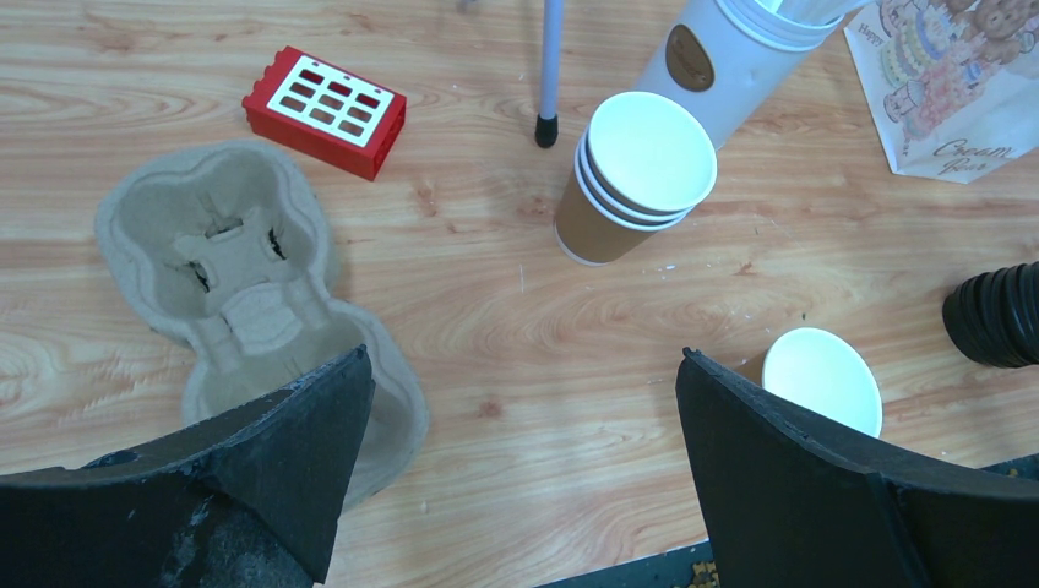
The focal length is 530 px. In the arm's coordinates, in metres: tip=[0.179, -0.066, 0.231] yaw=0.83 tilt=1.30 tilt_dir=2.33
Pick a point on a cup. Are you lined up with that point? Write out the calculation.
Cup: at (643, 177)
Where the gripper would land if lowered vertically: (442, 454)
Error right in the picture ~ 0.100 m
Error up in the picture ~ 0.155 m
Picture right, in the arm's axes = (cos(yaw), sin(yaw)) = (cos(0.83), sin(0.83)) = (0.675, 0.738)
Picture up, in the arm's axes = (-sin(yaw), cos(yaw)) = (-0.738, 0.675)
Move = error right * picture right + error up * picture up = 0.100 * (0.675, 0.738) + 0.155 * (-0.738, 0.675) = (-0.047, 0.178) m
New position = tip + move = (0.179, -0.066) + (-0.047, 0.178) = (0.132, 0.112) m
Length of the move = sqrt((-0.047)**2 + 0.178**2) = 0.184 m
Lined up (within 0.02 m)? 0.184 >= 0.02, so no
